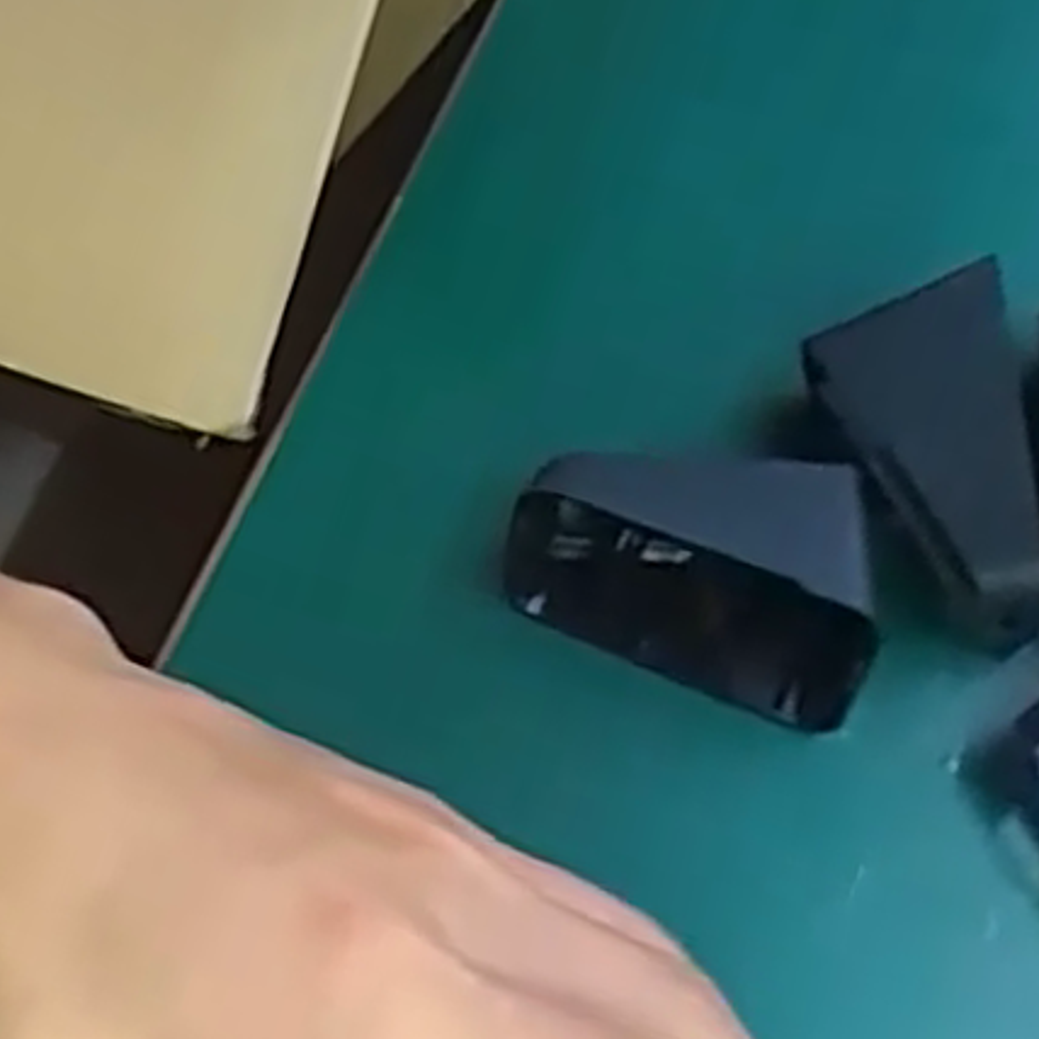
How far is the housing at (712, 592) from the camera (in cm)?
30.5
